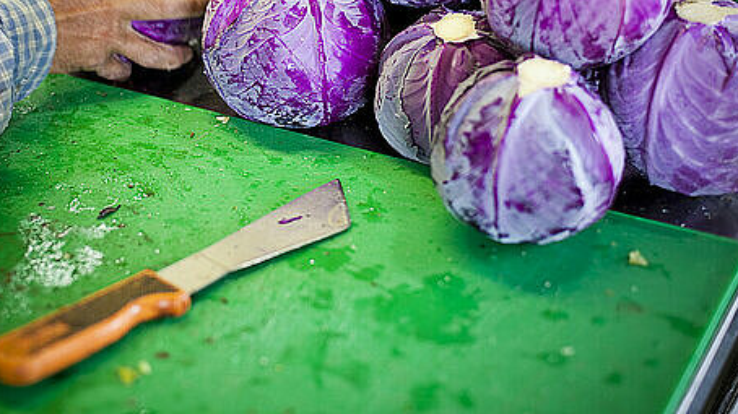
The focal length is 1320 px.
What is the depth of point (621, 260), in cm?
100.1
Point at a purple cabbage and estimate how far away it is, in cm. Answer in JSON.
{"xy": [527, 153], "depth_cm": 93.9}
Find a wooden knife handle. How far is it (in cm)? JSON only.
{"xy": [82, 328], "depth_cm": 89.9}
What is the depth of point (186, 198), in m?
1.078
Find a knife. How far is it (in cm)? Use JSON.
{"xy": [161, 291], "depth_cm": 94.6}
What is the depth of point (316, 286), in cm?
97.3
